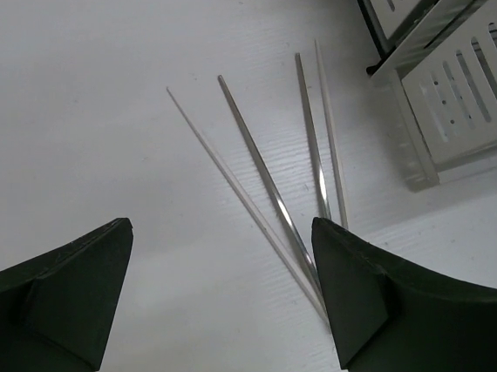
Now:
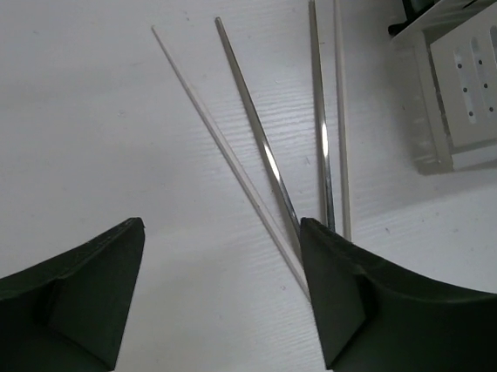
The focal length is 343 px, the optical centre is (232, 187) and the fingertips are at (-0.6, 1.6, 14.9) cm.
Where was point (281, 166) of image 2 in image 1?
[283, 193]
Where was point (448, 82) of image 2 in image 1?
[420, 109]
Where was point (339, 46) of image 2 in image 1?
[324, 88]
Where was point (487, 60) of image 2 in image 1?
[445, 88]
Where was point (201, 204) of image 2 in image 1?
[215, 230]
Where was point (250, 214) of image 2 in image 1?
[259, 237]
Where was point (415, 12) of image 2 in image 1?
[385, 54]
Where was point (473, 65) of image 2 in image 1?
[436, 93]
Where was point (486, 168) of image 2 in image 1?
[470, 182]
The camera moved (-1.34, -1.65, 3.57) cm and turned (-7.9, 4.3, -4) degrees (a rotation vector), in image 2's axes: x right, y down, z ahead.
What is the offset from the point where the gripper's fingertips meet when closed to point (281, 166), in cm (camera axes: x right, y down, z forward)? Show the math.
Same point in image 1: (283, 193)
Lens distortion: small
With the camera's turn undone = (283, 193) rotated by (7.9, -4.3, 4) degrees = (258, 148)
Parallax in x = 258 - 281 = -23 px
Pixels from centre = 258 - 232 = 26 px
Depth = (focal length × move right - pixels from centre × move ahead) / parallax = (343 × (-1.34) - 26 × 3.57) / (-23) = (-459.62 - 92.82) / (-23) = -552.44 / (-23) = 24.0 cm
Right of the camera = (x - centre x) × depth / focal length = (281 - 232) × 24.0 / 343 = 3.4 cm
Down from the camera = (y - centre y) × depth / focal length = (166 - 187) × 24.0 / 343 = -1.5 cm
From the fingertips = (right, down, depth) - fingertips = (3.4, -1.5, 24.0) - (-0.6, 1.6, 14.9) = (4.0, -3.1, 9.1) cm
Between the fingers? no
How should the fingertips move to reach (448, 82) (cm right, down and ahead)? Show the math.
Same point in image 1: (420, 109)
Lens distortion: small
With the camera's turn undone = (420, 109) rotated by (7.9, -4.3, 4) degrees = (401, 74)
Parallax in x = 401 - 448 = -47 px
Pixels from centre = 401 - 232 = 169 px
Depth = (focal length × move right - pixels from centre × move ahead) / parallax = (343 × (-1.34) - 169 × 3.57) / (-47) = (-459.62 - 603.33) / (-47) = -1062.95 / (-47) = 22.6 cm
Right of the camera ≈ 14.5 cm
Down from the camera ≈ -7.1 cm
From the fingertips = (right, down, depth) - fingertips = (14.5, -7.1, 22.6) - (-0.6, 1.6, 14.9) = (15.1, -8.7, 7.7) cm
Between the fingers? no
